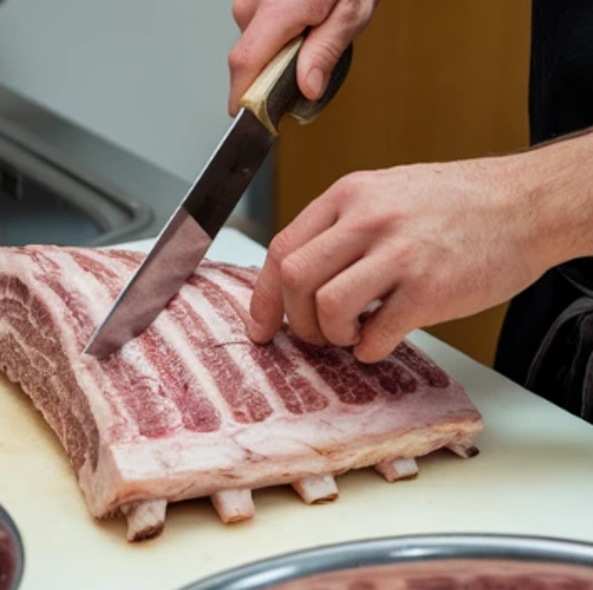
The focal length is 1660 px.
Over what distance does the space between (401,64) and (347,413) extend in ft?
7.48

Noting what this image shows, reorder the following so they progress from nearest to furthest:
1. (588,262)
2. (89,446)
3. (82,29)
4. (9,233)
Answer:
(89,446)
(588,262)
(9,233)
(82,29)

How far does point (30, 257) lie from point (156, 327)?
0.49ft

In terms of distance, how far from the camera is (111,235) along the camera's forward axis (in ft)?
5.34

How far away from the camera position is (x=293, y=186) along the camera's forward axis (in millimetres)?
3488

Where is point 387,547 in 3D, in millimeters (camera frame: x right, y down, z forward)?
(46, 128, 862)

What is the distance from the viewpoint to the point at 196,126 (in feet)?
11.0

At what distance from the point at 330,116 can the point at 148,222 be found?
5.90 ft

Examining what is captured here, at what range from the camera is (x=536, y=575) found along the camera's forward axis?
33.7 inches

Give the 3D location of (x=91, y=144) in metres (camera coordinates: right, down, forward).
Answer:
(-0.24, -0.17, 1.92)

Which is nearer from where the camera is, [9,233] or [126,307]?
[126,307]

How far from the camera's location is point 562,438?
1.33 meters

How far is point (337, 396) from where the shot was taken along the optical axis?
50.1 inches

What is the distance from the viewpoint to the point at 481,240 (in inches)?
47.6

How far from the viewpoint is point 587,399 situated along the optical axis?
1529mm

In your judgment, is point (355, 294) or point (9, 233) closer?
point (355, 294)

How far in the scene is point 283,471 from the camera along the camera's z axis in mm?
1194

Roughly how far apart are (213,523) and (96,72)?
2.12m

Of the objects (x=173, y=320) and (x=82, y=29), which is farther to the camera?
(x=82, y=29)

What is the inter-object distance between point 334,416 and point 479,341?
2268 millimetres

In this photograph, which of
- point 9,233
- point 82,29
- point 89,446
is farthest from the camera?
point 82,29

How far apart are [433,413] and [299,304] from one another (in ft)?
0.42

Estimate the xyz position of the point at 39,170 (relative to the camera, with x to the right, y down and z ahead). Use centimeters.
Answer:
(-29, -14, 185)
